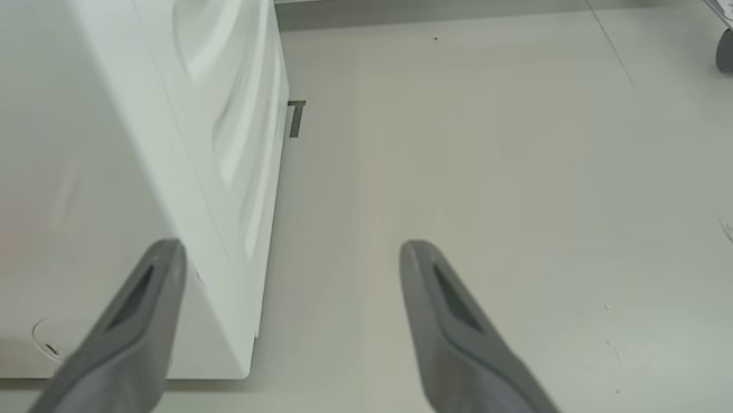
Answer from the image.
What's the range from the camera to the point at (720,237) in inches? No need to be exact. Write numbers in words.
twenty-four inches
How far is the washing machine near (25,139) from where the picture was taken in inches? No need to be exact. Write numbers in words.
ten inches
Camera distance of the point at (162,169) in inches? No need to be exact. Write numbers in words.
twelve inches
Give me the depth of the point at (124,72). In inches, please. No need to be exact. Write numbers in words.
ten inches
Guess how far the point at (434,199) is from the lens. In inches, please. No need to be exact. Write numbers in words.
twenty-six inches
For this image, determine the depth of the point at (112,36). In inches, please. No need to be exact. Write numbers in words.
ten inches
